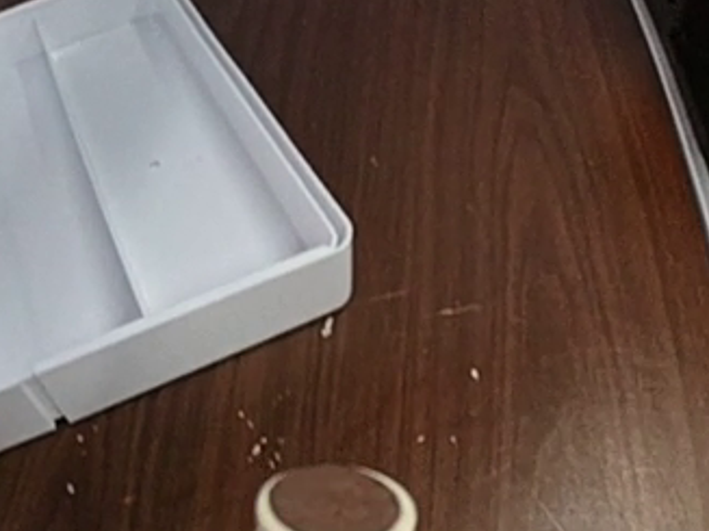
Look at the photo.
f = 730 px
Q: Looking at this photo, what's the depth of the spot at x=404, y=332?
A: Maybe 30.5 cm.
Q: Find the distance between the spot at x=330, y=441 and the camera.
A: Maybe 27.5 cm.
Q: How much more distant from the viewpoint is the spot at x=590, y=59 than the spot at x=645, y=178?
A: Around 6.2 cm, I think.
Q: Depth to the spot at x=658, y=139, please.
A: It's 37.7 cm away.
Q: Camera-to-spot at x=298, y=94 range?
A: About 40.1 cm.
